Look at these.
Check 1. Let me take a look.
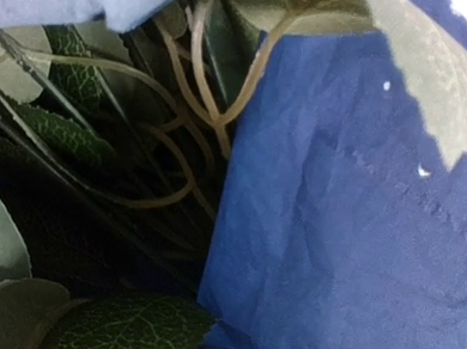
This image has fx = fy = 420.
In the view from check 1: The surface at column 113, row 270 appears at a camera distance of 4 in.
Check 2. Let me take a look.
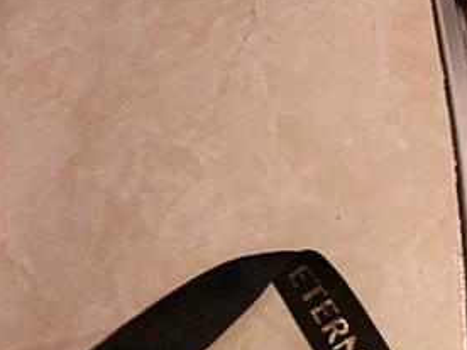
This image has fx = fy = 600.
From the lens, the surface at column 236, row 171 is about 10 in away.
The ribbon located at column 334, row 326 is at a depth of 9 in.
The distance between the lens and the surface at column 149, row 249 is 10 in.
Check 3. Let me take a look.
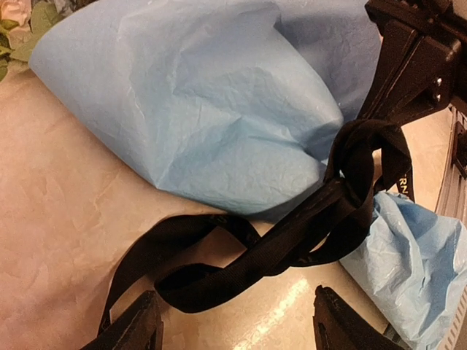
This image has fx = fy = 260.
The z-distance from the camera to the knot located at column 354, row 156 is 5 in.
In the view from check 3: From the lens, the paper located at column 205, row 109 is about 6 in away.
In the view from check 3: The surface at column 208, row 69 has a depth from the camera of 6 in.
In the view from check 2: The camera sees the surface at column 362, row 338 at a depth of 9 in.
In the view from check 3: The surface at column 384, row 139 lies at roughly 6 in from the camera.
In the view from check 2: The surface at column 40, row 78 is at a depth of 12 in.
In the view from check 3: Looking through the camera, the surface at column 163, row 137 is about 6 in away.
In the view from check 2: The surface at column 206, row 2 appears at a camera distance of 13 in.
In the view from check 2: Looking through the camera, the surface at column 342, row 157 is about 10 in away.
